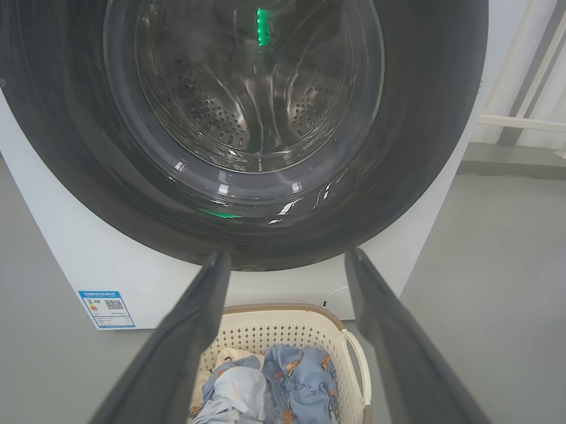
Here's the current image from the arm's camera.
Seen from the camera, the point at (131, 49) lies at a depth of 12.3 in.
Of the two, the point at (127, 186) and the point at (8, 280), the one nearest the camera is the point at (127, 186).
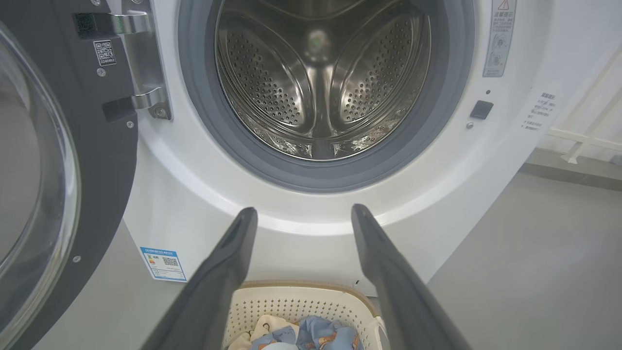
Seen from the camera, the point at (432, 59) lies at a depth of 11.0 in.
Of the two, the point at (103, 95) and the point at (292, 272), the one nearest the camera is the point at (103, 95).
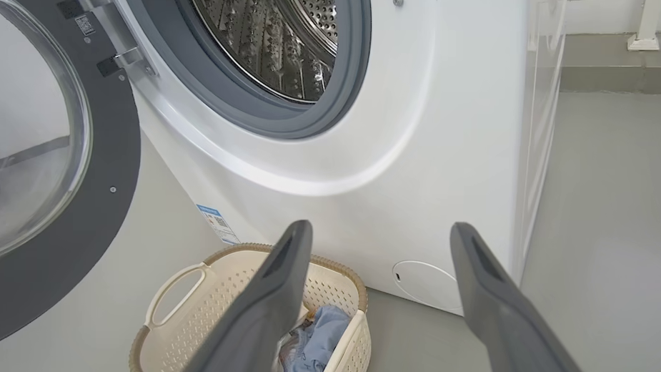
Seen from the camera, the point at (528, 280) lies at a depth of 19.0 in.
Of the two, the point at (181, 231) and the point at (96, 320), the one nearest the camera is the point at (96, 320).
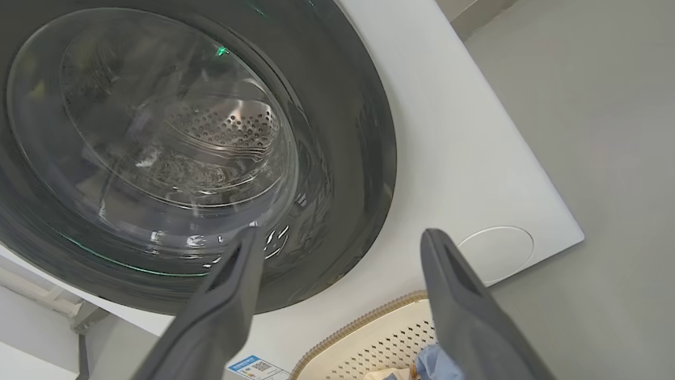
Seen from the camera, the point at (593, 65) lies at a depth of 26.2 in.
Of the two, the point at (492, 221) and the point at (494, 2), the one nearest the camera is the point at (492, 221).
